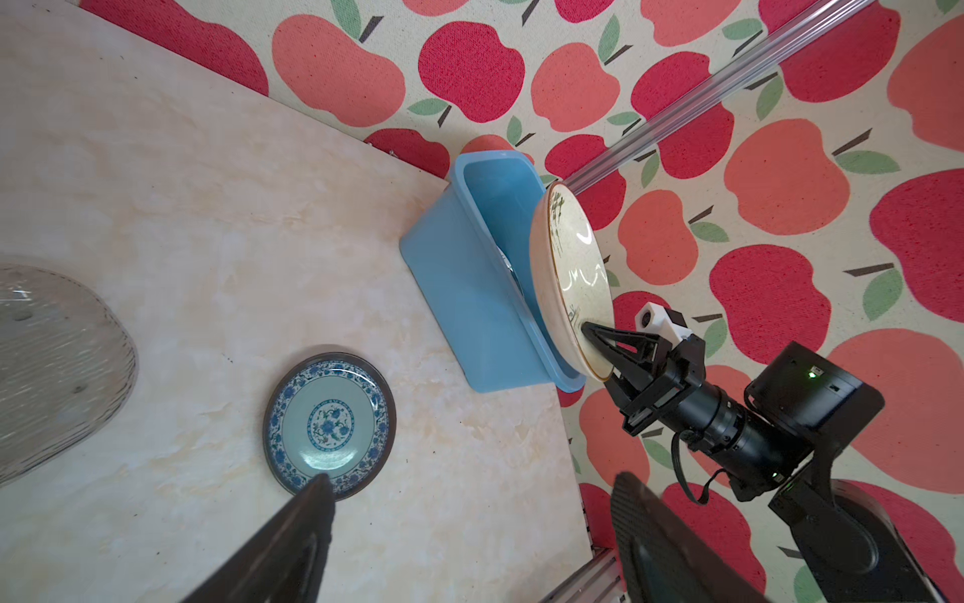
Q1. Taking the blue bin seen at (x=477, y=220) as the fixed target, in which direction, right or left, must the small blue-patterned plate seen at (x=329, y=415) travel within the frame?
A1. Right

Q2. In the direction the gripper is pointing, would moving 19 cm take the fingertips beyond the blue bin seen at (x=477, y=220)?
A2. No

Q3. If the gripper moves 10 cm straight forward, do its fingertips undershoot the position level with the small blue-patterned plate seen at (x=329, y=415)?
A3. Yes

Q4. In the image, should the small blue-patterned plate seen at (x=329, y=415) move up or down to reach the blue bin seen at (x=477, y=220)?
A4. Up

